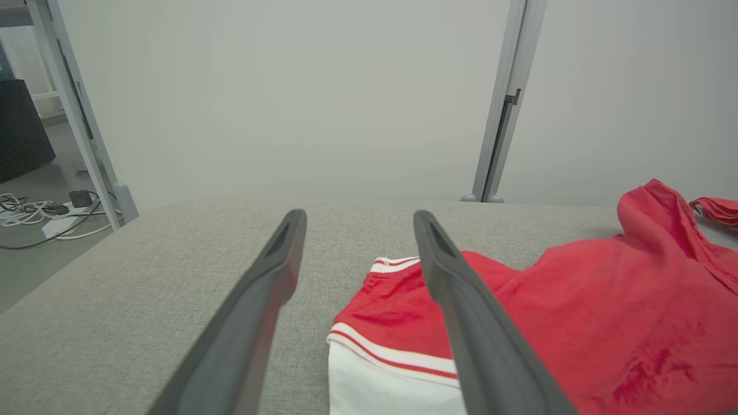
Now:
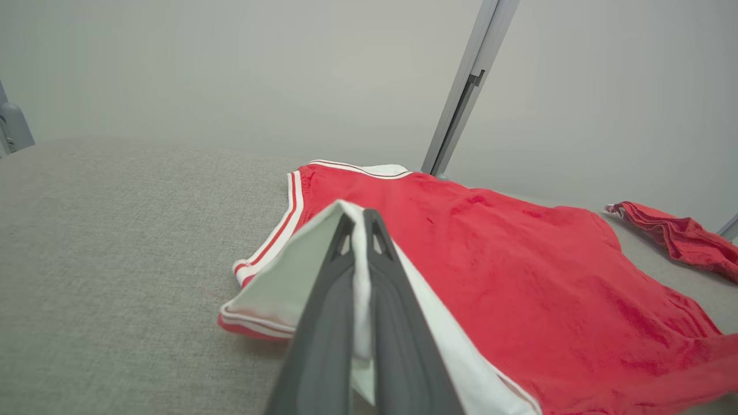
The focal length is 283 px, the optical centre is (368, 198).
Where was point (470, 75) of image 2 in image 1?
[507, 95]
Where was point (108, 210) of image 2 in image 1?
[211, 257]
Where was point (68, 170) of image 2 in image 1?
[177, 229]
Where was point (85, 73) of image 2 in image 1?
[175, 150]
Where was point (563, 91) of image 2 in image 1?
[610, 93]
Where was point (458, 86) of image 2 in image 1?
[496, 107]
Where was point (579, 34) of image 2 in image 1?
[613, 36]
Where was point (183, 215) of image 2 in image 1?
hidden
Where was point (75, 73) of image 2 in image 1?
[168, 151]
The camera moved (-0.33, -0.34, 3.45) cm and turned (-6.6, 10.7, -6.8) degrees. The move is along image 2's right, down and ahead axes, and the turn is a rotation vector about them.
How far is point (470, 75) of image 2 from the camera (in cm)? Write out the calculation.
Same point in image 1: (507, 95)
Lens distortion: small
Corrected for the turn = (507, 95) rotated by (6.6, -10.7, 6.8) degrees = (463, 80)
Parallax in x = 463 - 470 = -7 px, too small to triangulate
Depth by eye ≈ 63.3 cm
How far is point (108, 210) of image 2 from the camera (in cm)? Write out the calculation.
Same point in image 1: (211, 257)
Lens distortion: too large to triangulate
Depth by eye ≈ 24.1 cm
